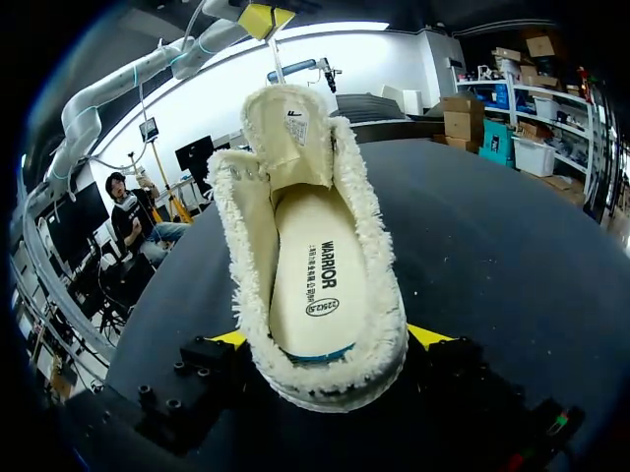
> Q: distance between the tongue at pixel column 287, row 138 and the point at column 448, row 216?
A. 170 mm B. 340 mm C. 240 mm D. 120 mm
A
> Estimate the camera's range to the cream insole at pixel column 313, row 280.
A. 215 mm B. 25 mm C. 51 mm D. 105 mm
D
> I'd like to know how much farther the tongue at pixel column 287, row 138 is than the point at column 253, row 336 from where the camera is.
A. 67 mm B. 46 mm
A
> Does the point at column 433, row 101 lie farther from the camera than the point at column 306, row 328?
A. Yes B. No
A
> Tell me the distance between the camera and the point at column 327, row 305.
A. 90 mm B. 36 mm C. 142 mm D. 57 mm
A
